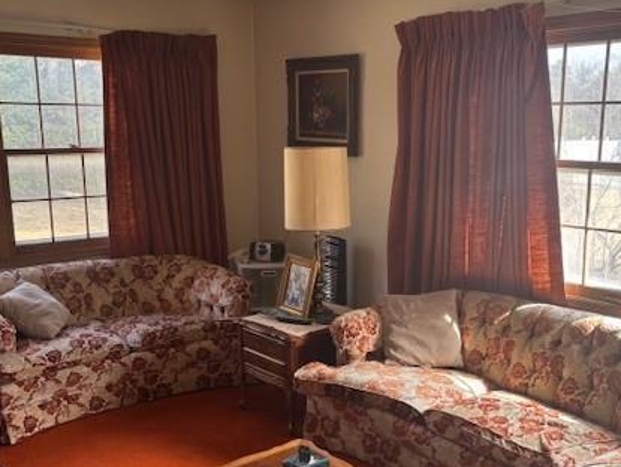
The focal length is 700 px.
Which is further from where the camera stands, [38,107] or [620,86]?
[38,107]

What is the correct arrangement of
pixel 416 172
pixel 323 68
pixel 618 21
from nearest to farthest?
pixel 618 21 < pixel 416 172 < pixel 323 68

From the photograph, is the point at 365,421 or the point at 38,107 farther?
the point at 38,107

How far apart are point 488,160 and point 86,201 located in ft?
8.73

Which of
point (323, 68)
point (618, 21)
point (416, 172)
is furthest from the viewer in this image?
point (323, 68)

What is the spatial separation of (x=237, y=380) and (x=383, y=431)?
4.93 ft

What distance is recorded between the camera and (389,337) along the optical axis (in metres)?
3.54

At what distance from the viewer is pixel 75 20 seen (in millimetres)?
4507

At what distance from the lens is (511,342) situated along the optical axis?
325 centimetres

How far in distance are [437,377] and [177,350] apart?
5.46 ft

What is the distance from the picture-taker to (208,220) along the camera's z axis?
497 cm

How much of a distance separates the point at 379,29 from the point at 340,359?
199 centimetres

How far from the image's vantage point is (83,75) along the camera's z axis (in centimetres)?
465

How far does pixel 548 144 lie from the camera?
3.30 m

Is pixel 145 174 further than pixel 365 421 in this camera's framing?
Yes

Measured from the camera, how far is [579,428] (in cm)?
271

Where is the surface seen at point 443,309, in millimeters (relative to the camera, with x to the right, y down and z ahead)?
(681, 386, 3540)

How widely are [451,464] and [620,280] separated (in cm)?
125

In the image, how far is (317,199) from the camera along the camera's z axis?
11.8 feet

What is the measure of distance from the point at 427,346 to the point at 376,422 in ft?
1.72

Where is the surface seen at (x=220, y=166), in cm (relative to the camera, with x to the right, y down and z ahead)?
(-62, -46, 501)

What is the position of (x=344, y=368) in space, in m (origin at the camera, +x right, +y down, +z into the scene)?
(0.17, 0.66, 3.37)

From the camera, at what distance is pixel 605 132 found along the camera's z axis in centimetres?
326
